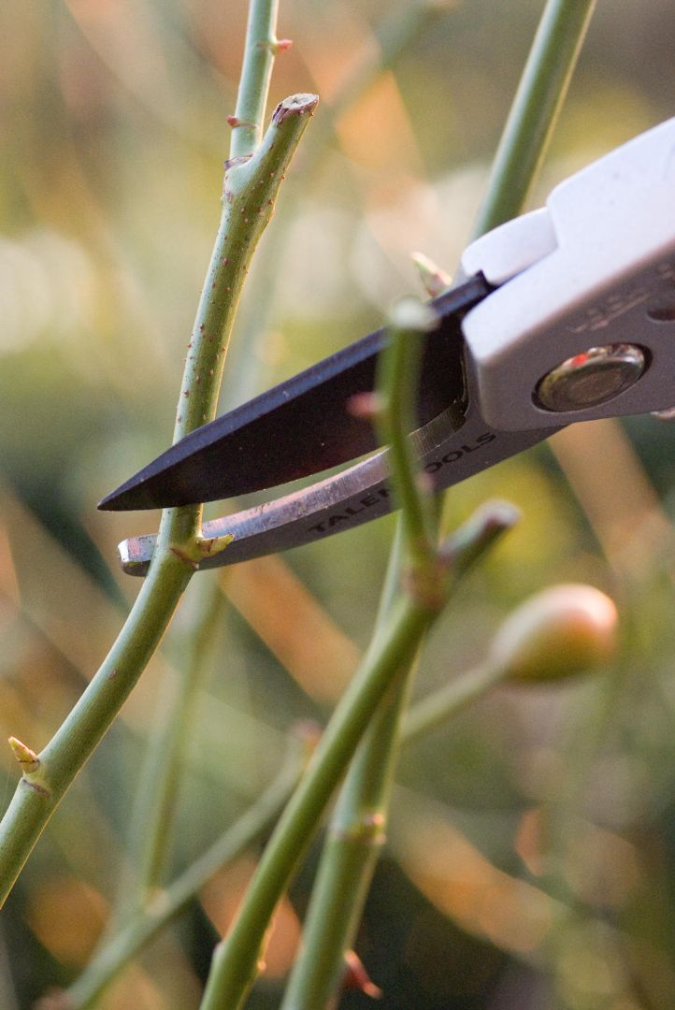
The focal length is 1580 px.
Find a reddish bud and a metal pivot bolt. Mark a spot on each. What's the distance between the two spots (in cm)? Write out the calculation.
Reddish bud: at (557, 634), depth ≈ 25.1 cm
Metal pivot bolt: at (591, 378), depth ≈ 16.7 cm
Gap across the image ≈ 3.5 cm
Depth gap = 25.1 − 16.7 = 8.4 cm
Straight-line distance = √(gap across the image² + depth gap²) = √(3.5² + 8.4²) = 9.1 cm
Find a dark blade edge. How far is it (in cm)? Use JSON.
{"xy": [258, 414], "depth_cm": 16.0}
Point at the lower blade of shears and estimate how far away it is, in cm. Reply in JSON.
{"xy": [351, 494], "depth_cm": 17.3}
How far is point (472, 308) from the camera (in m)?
0.16
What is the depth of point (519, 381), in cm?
16.2
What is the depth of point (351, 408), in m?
0.16
